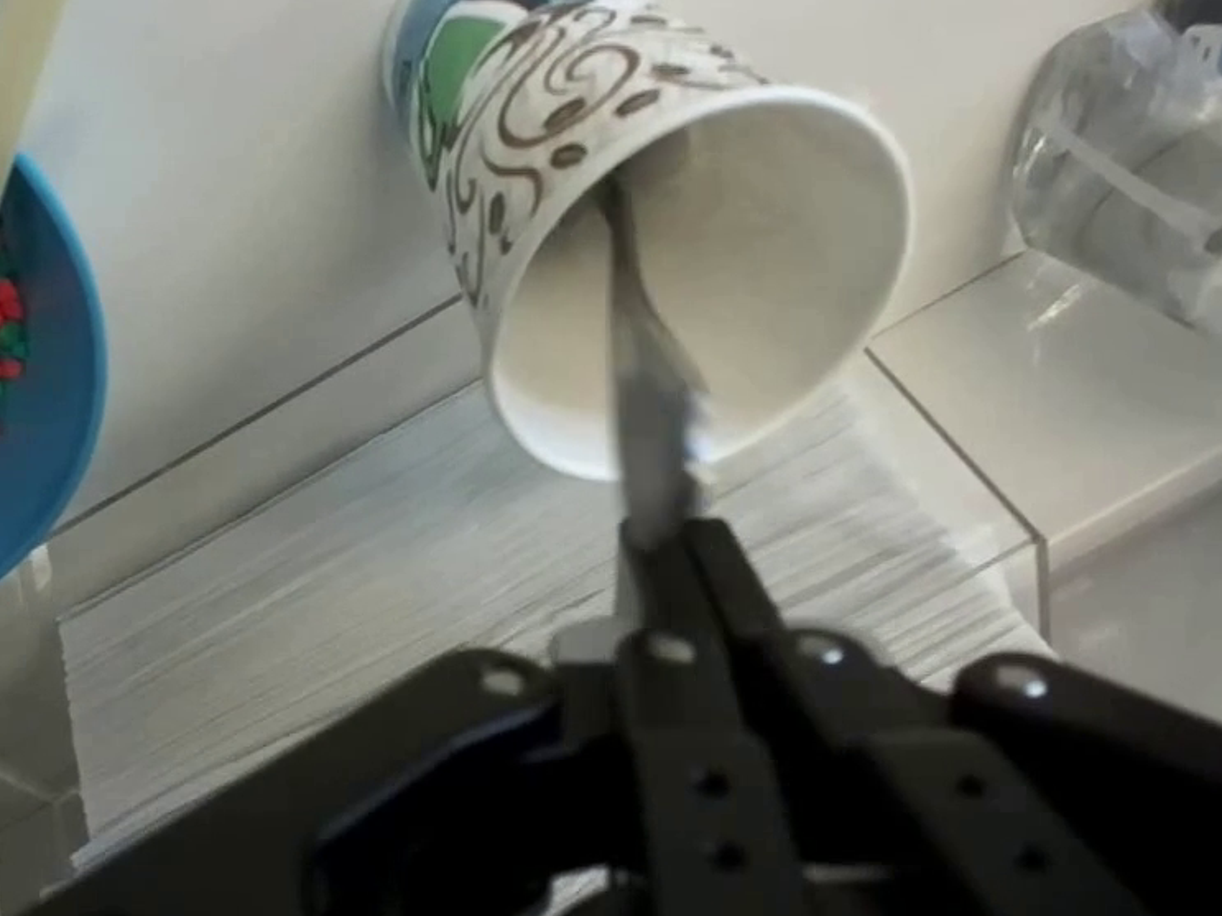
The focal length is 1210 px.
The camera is 10.5 in above the counter.
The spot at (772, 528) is 4.3 in above the counter.
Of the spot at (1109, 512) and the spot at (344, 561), the spot at (344, 561) is lower.
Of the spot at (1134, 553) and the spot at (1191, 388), the spot at (1134, 553) is higher.
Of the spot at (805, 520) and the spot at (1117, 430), the spot at (805, 520) is higher.
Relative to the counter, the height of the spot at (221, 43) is 0.0 in.
